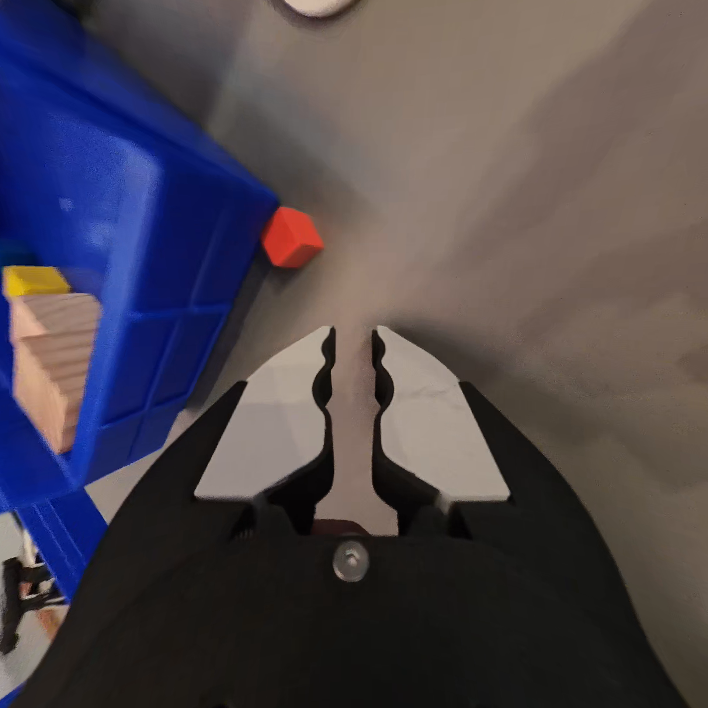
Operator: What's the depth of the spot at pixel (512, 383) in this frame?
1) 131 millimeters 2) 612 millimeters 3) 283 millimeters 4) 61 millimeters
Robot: 1)
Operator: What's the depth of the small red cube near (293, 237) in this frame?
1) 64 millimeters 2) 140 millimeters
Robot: 2)
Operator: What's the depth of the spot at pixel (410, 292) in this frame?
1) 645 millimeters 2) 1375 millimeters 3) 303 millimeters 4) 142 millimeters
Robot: 4)
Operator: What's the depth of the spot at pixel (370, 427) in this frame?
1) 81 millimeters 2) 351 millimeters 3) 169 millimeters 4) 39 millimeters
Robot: 3)
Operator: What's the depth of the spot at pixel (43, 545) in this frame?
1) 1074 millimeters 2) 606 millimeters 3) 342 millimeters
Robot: 2)
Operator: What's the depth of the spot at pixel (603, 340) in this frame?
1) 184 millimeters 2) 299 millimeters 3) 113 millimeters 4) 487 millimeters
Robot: 3)
